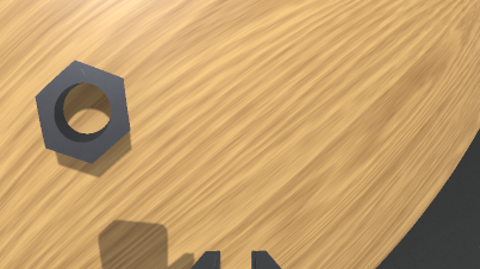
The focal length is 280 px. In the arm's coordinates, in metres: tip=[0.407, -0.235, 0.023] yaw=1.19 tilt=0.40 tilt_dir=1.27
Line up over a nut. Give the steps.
Nut: pixel (58, 124)
Where the gripper would land: (196, 200)
Error right in the picture ≈ -0.063 m
Error up in the picture ≈ 0.053 m
Picture right, in the arm's axes = (cos(yaw), sin(yaw)) = (cos(1.19), sin(1.19)) = (0.372, 0.928)
Picture up, in the arm's axes = (-sin(yaw), cos(yaw)) = (-0.928, 0.372)
Move = error right · picture right + error up · picture up = -0.063 · (0.372, 0.928) + 0.053 · (-0.928, 0.372) = (-0.073, -0.039) m
Goal = tip + move = (0.407, -0.235) + (-0.073, -0.039) = (0.334, -0.274) m
Distance to move = √((-0.073)² + (-0.039)²) = 0.083 m
Lined up to begin with (within 0.02 m)? 0.083 ≥ 0.02, so no
